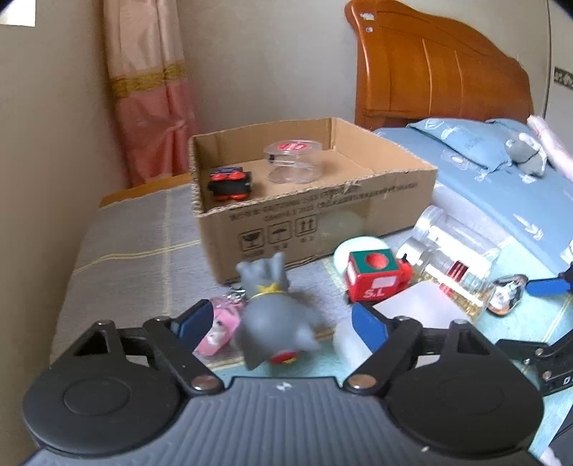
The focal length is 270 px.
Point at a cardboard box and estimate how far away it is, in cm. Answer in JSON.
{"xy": [375, 188], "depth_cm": 23.2}
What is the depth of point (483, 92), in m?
1.043
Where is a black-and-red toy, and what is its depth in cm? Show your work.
Pixel: (227, 183)
Endpoints: (207, 184), (251, 182)
Size in pixels = √((251 - 207)² + (184 - 182)²) = 44 px
Actual size ≈ 5.3 cm
Depth = focal length × actual size / size in pixels = 270 × 5.3 / 44 = 32.5 cm
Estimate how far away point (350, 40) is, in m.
0.911
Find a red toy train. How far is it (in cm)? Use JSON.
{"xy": [375, 275], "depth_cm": 18.0}
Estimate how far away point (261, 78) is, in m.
0.940
